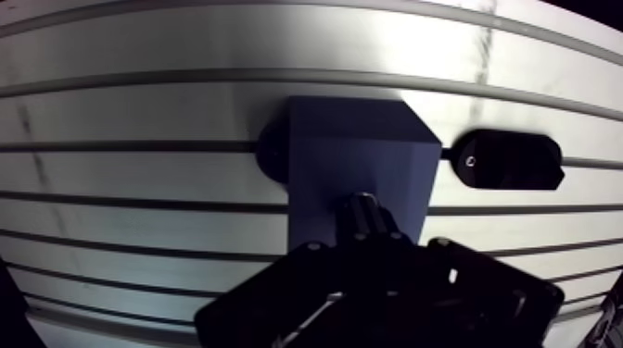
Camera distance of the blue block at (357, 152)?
Around 0.165 m

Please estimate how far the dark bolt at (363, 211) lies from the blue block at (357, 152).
Around 0.028 m

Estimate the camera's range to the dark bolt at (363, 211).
Around 0.160 m

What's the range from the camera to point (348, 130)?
Around 0.171 m

